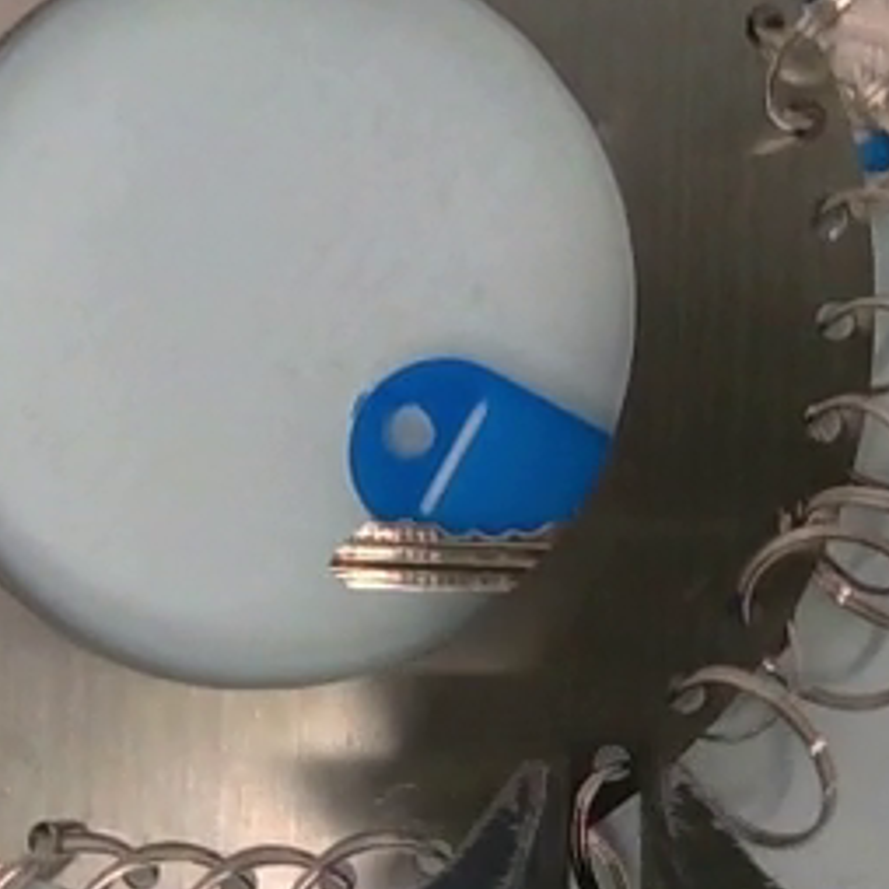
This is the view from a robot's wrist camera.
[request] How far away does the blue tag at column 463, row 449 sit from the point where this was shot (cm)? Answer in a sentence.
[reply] The blue tag at column 463, row 449 sits 15.6 cm from the camera.
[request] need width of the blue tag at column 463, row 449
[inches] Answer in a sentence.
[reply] The blue tag at column 463, row 449 has a width of 0.7 in.
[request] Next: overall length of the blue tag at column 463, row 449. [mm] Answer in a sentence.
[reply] In the real world, the longest dimension of the blue tag at column 463, row 449 is about 29 mm.
